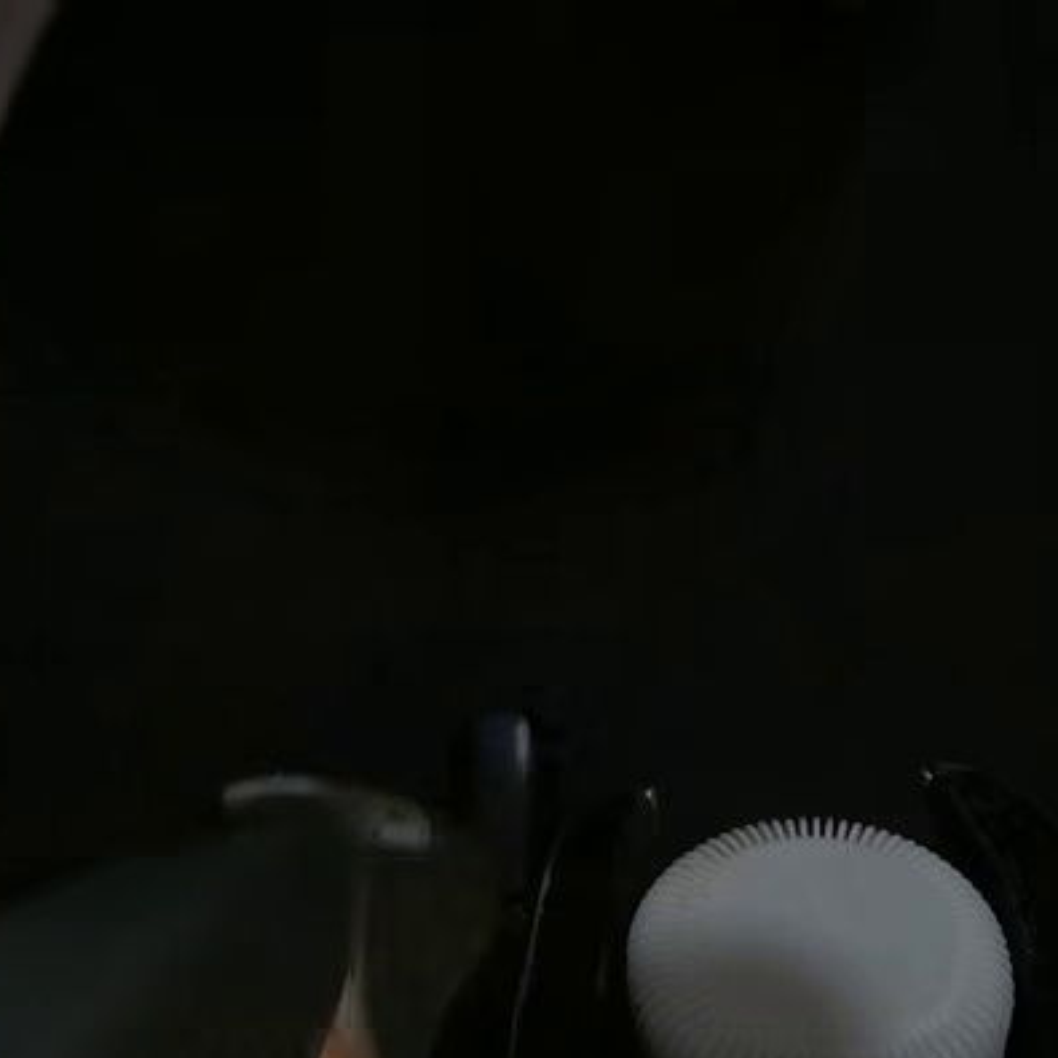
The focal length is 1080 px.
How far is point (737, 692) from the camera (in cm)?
63.9
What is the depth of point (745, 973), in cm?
7.0
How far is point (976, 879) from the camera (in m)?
0.085
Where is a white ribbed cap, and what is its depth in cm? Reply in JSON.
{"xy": [820, 992], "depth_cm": 6.9}
